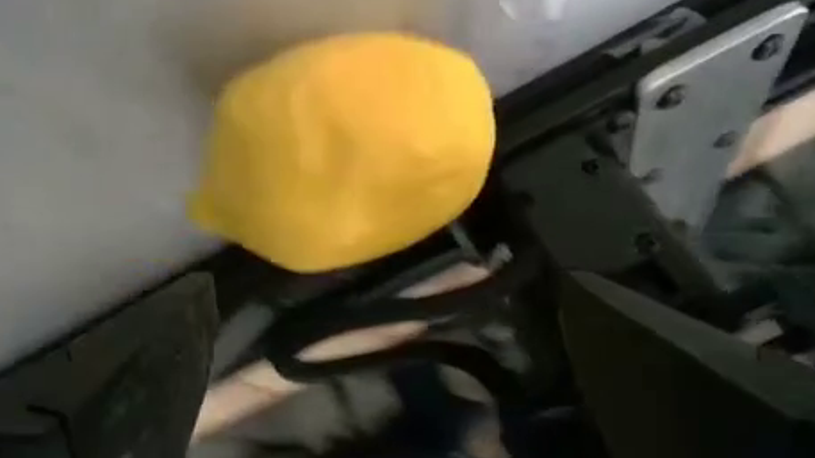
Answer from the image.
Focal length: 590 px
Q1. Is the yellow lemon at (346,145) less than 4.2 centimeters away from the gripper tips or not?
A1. yes

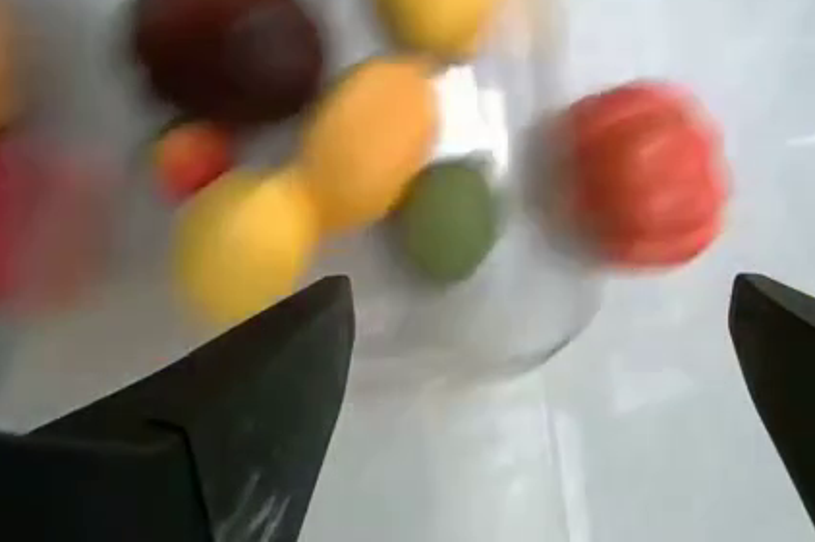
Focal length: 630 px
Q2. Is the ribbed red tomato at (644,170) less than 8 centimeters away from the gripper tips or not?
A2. no

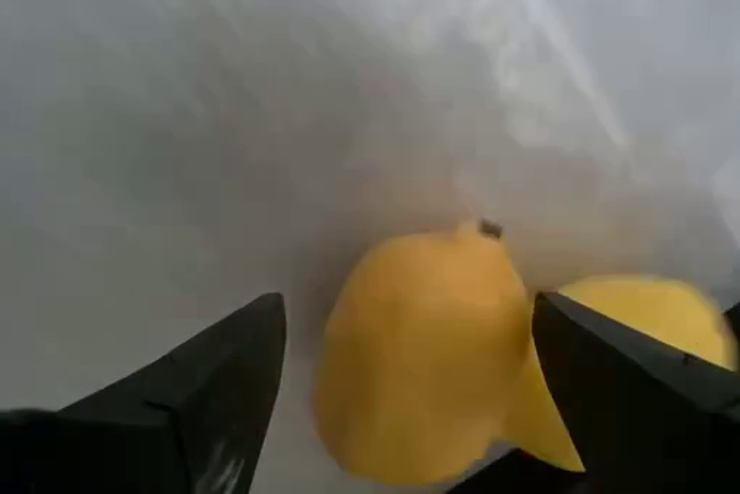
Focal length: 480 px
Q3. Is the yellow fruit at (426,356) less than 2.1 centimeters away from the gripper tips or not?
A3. yes

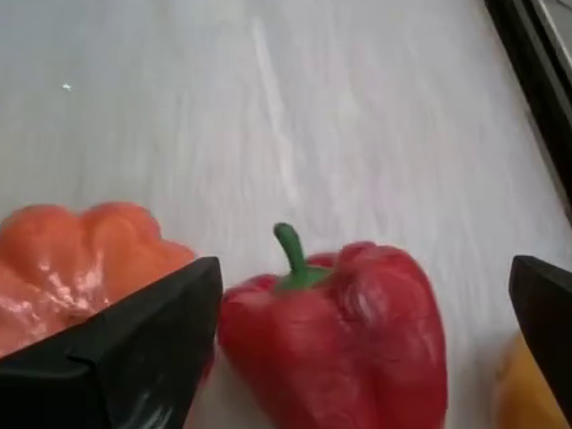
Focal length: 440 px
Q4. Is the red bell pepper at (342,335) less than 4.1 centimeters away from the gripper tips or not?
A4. yes

